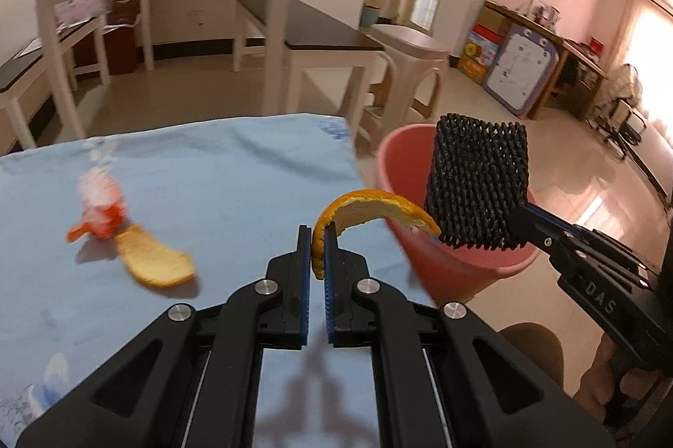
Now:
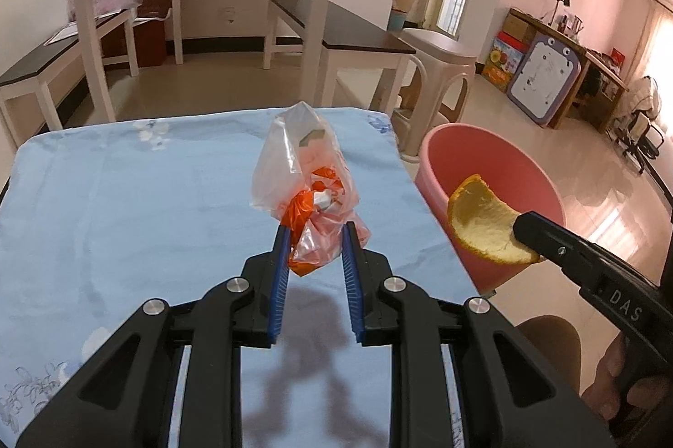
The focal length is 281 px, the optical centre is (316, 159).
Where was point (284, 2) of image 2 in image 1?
[252, 3]
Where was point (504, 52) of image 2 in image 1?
[479, 44]
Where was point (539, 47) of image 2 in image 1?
[515, 38]
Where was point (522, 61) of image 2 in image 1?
[498, 53]
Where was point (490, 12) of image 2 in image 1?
[464, 6]
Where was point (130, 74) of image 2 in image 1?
[102, 83]
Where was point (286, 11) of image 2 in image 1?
[252, 12]
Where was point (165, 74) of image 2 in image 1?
[136, 81]
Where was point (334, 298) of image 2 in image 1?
hidden
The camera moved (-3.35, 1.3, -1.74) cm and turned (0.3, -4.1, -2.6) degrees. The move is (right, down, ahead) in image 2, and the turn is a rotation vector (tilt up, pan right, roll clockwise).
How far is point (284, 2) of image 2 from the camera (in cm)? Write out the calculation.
Match in image 1: (252, 3)
Lens distortion: too large to triangulate
Estimated depth ≈ 114.5 cm
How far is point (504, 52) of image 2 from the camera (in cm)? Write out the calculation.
Match in image 1: (479, 44)
Lens distortion: too large to triangulate
Estimated depth ≈ 192.0 cm
